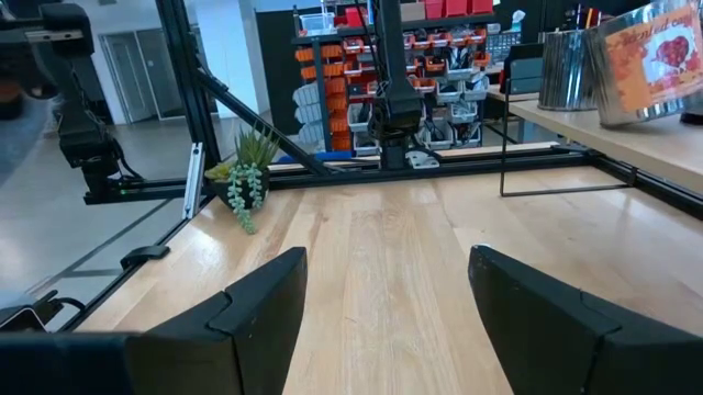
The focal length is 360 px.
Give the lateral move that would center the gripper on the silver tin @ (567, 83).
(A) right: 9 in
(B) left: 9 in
A
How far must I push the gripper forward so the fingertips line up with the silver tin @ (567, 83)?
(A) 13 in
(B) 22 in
A
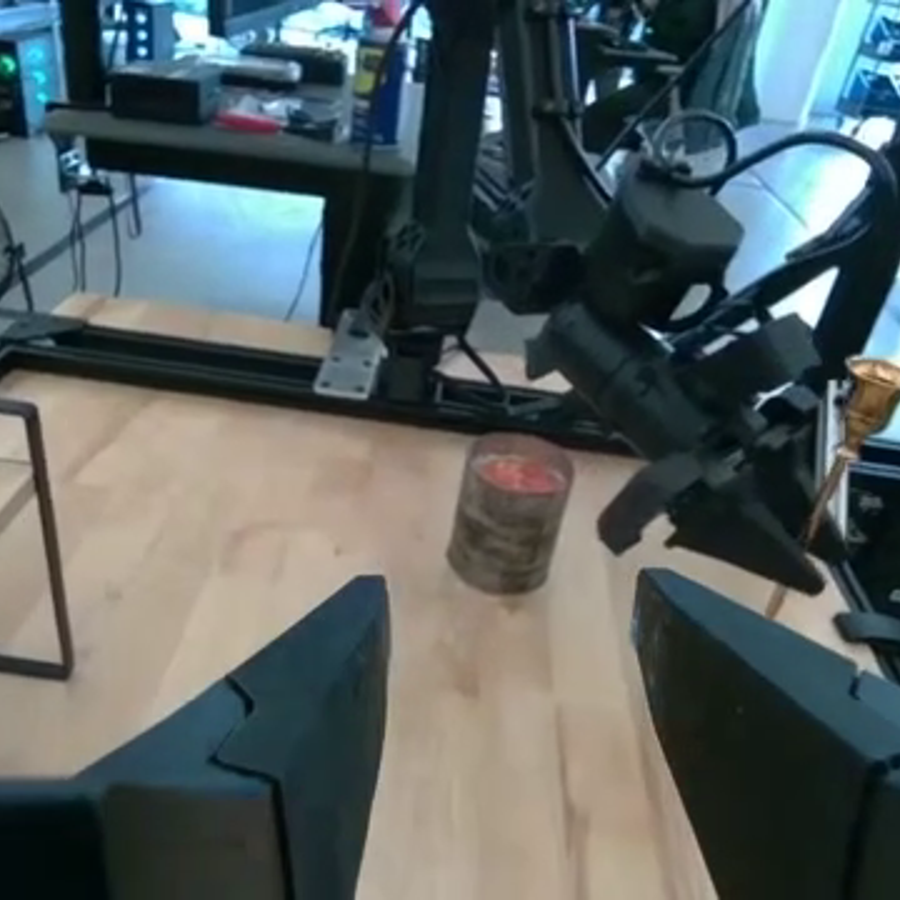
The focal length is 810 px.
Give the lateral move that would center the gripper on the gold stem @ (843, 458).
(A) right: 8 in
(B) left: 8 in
A
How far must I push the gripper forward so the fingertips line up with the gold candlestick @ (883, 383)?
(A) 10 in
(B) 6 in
A
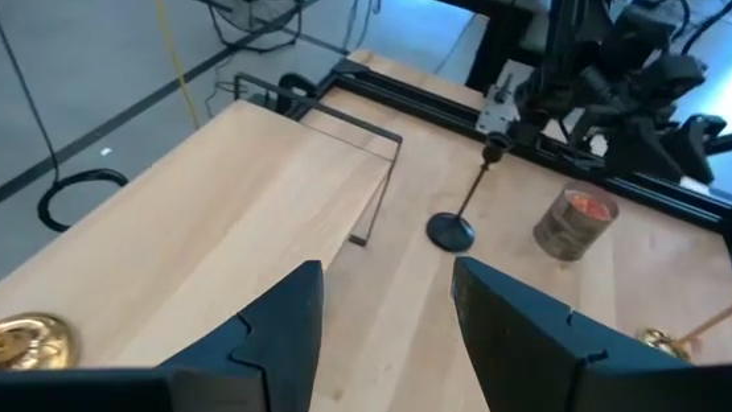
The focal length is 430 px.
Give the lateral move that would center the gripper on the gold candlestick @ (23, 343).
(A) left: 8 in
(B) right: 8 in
A
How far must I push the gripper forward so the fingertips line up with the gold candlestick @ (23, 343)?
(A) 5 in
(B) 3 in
A
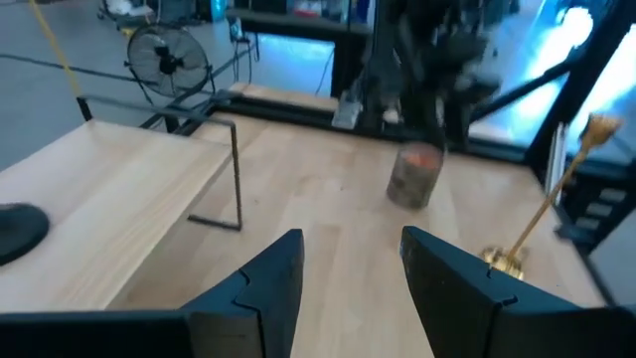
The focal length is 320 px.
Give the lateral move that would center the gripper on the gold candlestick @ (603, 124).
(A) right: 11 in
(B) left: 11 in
A
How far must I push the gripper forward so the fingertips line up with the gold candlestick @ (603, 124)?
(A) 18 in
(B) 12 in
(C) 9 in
C
